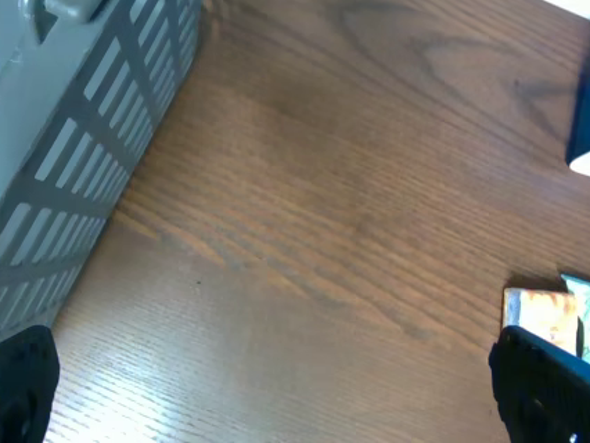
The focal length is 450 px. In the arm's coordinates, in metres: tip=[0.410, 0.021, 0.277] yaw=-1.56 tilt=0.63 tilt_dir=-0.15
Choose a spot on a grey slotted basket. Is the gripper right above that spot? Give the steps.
Grey slotted basket: at (38, 205)
Going straight down, the gripper lands at: (228, 291)
Gap right in the picture: about -0.081 m
Gap up in the picture: about 0.042 m
Picture right, in the arm's axes = (cos(yaw), sin(yaw)) = (cos(-1.56), sin(-1.56)) = (0.011, -1.000)
Picture up, in the arm's axes = (-sin(yaw), cos(yaw)) = (1.000, 0.011)
Move = gap right * picture right + gap up * picture up = -0.081 * (0.011, -1.000) + 0.042 * (1.000, 0.011) = (0.041, 0.081) m
New position = tip + move = (0.410, 0.021) + (0.041, 0.081) = (0.451, 0.102) m
Length of the move = sqrt(0.041^2 + 0.081^2) = 0.091 m
Lined up (within 0.02 m)? 0.091 >= 0.02, so no
